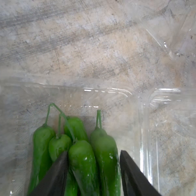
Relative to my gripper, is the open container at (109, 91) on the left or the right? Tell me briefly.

Right, as far as I can tell.

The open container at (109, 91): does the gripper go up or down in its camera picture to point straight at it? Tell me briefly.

The answer is up.

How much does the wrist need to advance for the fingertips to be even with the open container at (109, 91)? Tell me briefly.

Close to 7 centimetres.

